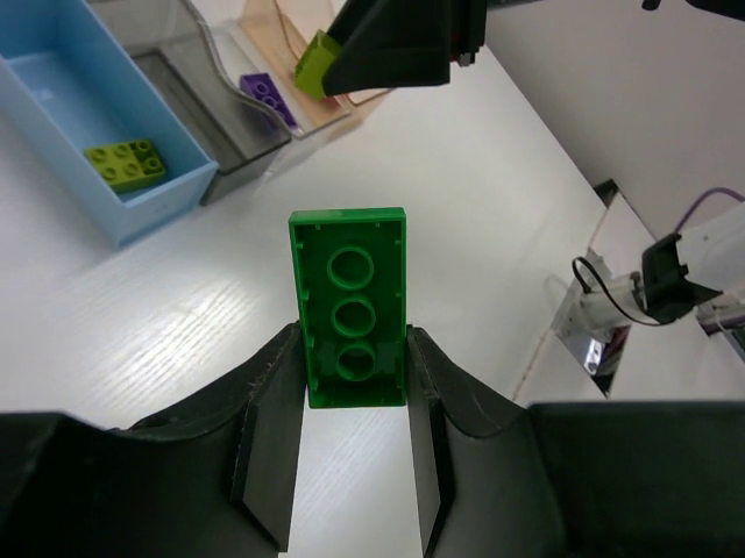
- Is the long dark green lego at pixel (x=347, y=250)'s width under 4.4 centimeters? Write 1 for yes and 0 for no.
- 1
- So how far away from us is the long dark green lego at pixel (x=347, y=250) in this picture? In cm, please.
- about 12.9 centimeters
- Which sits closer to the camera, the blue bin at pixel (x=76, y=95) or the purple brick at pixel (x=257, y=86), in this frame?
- the blue bin
